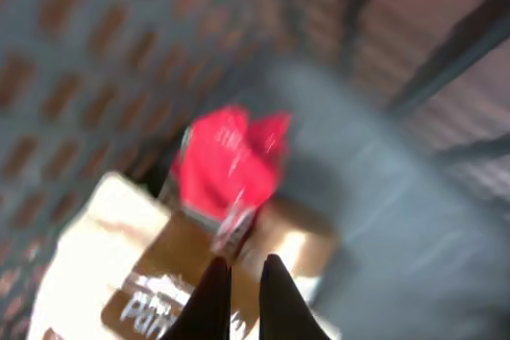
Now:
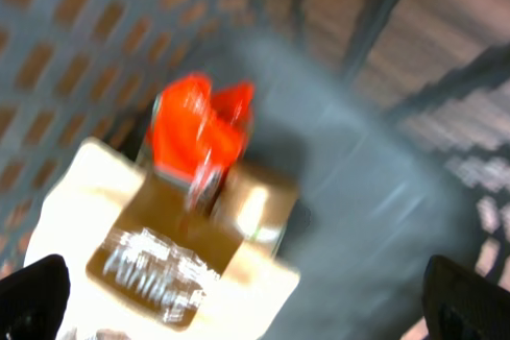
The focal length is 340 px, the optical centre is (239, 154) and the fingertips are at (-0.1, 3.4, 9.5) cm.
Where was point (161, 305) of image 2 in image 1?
out of view
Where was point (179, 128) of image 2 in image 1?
[210, 164]
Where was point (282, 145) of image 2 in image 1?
[318, 182]
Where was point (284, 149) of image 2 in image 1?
[320, 186]
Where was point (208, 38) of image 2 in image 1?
[242, 65]
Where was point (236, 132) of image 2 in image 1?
[270, 169]
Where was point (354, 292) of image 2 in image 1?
out of view
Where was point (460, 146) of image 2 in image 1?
out of view
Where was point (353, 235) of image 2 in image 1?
[397, 286]
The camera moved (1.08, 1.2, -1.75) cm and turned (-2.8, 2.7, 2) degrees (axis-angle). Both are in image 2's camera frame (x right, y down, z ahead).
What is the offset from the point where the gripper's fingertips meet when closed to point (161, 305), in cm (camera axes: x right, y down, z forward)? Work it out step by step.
In image 1: out of view, so can't triangulate
Depth by eye ≈ 19.2 cm
Right of the camera = (x - centre x) · depth / focal length = (161 - 239) · 19.2 / 340 = -4.4 cm
Down from the camera = (y - centre y) · depth / focal length = (305 - 154) · 19.2 / 340 = 8.5 cm
From the fingertips = (right, down, depth) - fingertips = (-4.4, 8.5, 19.2) - (-0.1, 3.4, 9.5) = (-4.3, 5.1, 9.7) cm
Between the fingers? no
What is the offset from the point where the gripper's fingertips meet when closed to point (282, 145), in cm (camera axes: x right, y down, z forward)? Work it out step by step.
In image 1: (318, 182)
Lens distortion: small
Corrected for the turn = (318, 182) rotated by (2.8, -2.7, -2) degrees = (302, 163)
Parallax in x = 302 - 282 = 20 px
Pixels from centre = 302 - 239 = 63 px
Depth = (focal length · move right - pixels from centre · move ahead) / parallax = (340 · 1.08 - 63 · (-1.75)) / 20 = (367.2 - (-110.25)) / 20 = 477.45 / 20 = 23.9 cm
Right of the camera = (x - centre x) · depth / focal length = (282 - 239) · 23.9 / 340 = 3.0 cm
Down from the camera = (y - centre y) · depth / focal length = (145 - 154) · 23.9 / 340 = -0.6 cm
From the fingertips = (right, down, depth) - fingertips = (3.0, -0.6, 23.9) - (-0.1, 3.4, 9.5) = (3.1, -4.0, 14.4) cm
Between the fingers? no
